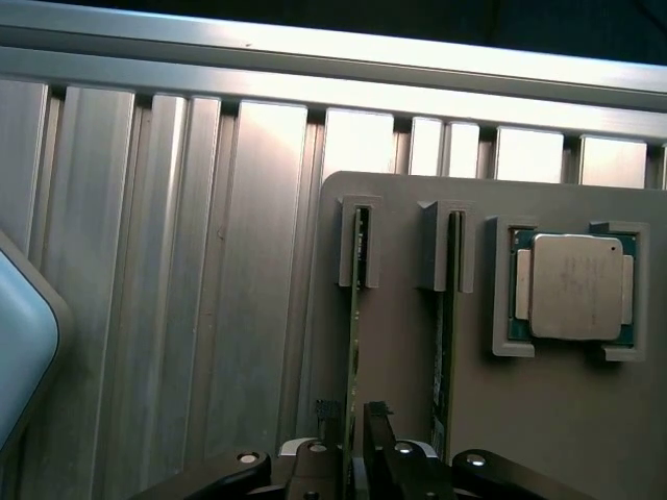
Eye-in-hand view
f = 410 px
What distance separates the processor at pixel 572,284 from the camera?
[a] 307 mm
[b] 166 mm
b
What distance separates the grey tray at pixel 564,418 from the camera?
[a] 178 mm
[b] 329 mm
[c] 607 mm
a
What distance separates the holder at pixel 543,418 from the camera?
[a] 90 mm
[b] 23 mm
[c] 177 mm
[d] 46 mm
c
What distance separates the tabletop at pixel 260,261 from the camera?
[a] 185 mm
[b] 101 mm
a
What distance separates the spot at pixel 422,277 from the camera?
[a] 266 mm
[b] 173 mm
b
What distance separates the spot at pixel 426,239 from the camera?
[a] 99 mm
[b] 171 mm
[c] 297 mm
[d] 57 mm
b
